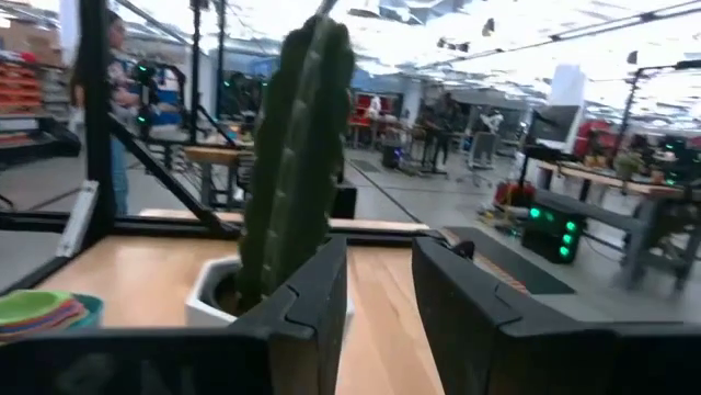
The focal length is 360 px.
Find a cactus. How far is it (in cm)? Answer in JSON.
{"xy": [305, 111], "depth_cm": 23.6}
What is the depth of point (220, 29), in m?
2.905
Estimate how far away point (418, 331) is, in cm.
50.1
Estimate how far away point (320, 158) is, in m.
0.256
